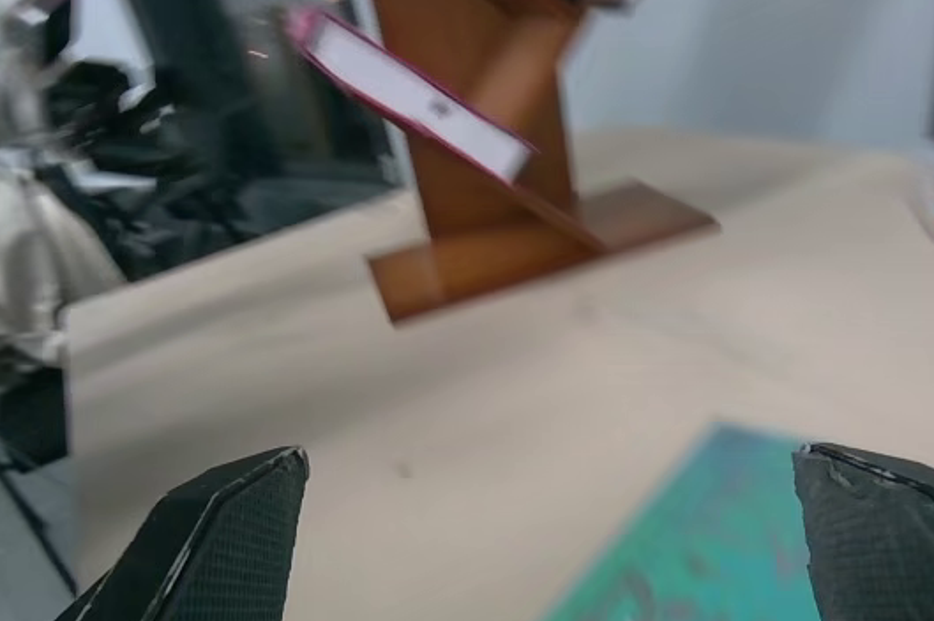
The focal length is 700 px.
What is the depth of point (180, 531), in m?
0.071
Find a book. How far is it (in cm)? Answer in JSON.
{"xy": [366, 71], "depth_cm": 43.3}
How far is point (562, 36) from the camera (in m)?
0.507
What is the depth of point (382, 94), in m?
0.440
